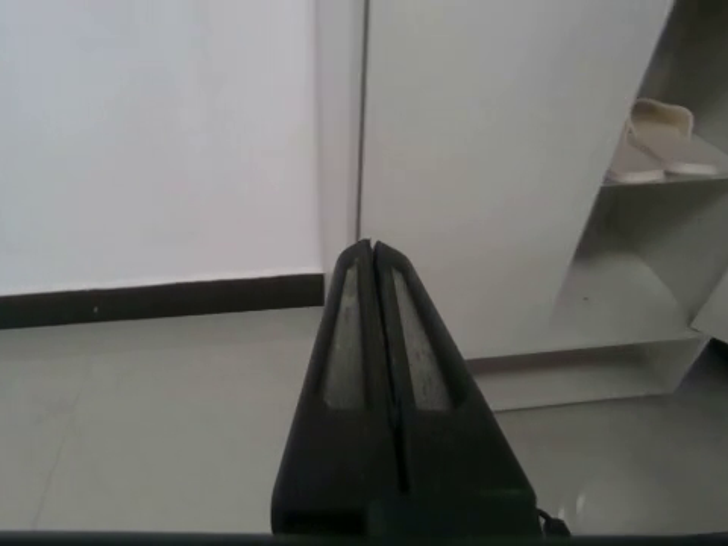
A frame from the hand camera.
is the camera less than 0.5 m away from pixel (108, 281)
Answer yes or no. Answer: No
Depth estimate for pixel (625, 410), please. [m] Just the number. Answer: 0.859
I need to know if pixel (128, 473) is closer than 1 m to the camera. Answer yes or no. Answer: Yes
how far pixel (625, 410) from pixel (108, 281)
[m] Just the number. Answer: 0.925
